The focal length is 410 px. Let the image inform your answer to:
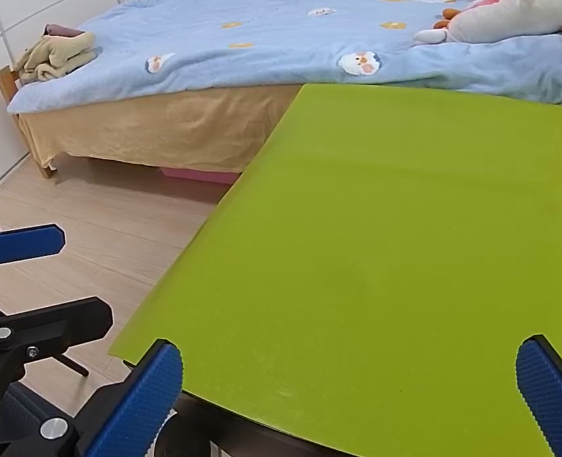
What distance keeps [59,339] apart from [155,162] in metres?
1.064

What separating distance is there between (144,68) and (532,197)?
917mm

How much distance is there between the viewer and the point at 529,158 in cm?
45.4

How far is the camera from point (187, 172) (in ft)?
4.214

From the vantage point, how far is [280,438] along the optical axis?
0.991 ft

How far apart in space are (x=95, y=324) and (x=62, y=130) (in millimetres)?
1398

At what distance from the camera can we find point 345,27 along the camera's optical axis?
0.933 m

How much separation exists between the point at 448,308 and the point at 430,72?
46.8 cm

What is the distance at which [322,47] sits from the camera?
0.780 m

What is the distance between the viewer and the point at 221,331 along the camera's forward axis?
0.371 meters

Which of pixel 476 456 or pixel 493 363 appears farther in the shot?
pixel 493 363

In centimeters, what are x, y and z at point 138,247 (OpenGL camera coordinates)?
(-41.4, -5.2, -112.8)

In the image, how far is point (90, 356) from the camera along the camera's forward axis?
2.853 ft

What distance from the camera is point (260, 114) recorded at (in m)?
0.856

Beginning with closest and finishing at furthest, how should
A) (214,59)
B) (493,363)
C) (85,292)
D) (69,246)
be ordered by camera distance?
(493,363) → (214,59) → (85,292) → (69,246)

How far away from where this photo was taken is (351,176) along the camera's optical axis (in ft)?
1.634

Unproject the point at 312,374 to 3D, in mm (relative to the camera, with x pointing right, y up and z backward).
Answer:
(23, -118, -317)

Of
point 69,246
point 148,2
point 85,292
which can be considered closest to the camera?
point 85,292

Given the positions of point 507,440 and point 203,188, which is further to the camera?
point 203,188

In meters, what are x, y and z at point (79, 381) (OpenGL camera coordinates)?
(-0.480, -0.347, -0.821)

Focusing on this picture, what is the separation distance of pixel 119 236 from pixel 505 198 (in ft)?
3.556

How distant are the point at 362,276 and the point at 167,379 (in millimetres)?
297

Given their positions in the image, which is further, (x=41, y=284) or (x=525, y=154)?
(x=41, y=284)
